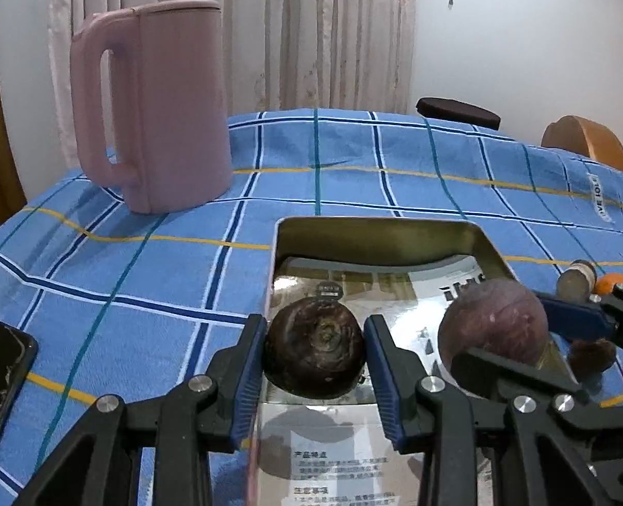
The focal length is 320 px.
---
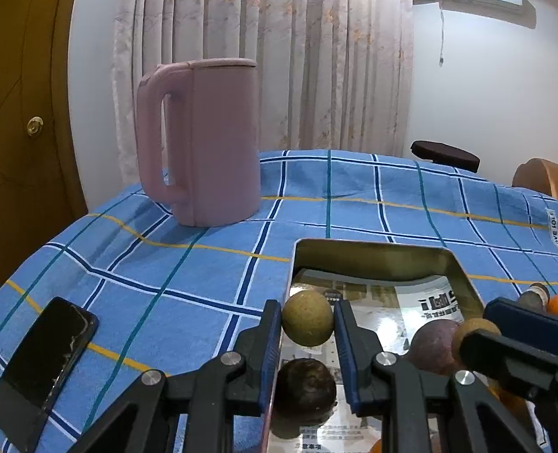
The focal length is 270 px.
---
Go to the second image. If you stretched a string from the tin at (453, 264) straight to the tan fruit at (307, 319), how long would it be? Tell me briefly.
Estimated: 17.2 cm.
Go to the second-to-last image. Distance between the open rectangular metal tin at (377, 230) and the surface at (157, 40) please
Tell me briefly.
Around 25.0 cm.
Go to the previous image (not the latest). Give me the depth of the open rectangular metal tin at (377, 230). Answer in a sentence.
It's about 22.0 cm away.
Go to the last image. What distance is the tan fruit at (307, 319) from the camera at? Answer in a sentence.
That's 10.9 cm.
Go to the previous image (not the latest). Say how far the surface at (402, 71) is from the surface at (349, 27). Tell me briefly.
Around 86.0 cm.
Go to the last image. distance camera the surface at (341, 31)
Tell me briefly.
Around 119.8 cm.
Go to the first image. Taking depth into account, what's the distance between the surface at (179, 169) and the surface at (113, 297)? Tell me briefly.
Just about 14.7 cm.
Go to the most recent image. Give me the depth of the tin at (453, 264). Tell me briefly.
Roughly 20.0 cm from the viewpoint.
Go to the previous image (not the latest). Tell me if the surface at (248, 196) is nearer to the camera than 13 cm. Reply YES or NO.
NO
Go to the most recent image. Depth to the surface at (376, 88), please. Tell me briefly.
Roughly 178.0 cm from the viewpoint.
